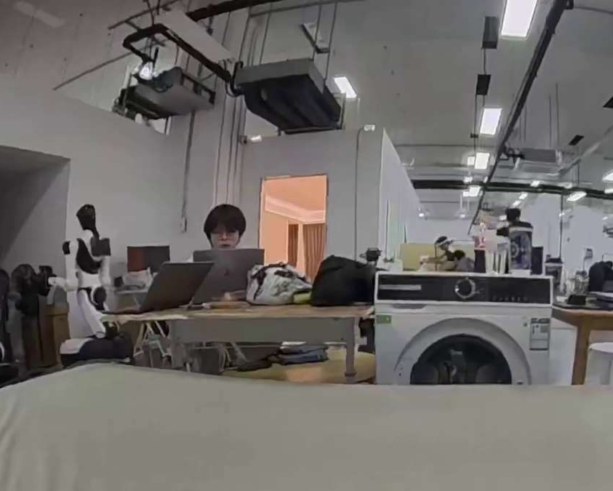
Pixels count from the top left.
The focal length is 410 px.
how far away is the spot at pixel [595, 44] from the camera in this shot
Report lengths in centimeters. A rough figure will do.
569

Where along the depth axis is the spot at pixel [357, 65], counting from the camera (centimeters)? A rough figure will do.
785

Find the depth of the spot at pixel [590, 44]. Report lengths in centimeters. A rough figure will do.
577

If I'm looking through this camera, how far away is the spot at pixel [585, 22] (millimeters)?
5244

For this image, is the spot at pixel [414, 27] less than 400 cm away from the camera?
nope

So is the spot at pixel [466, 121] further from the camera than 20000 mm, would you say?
nope

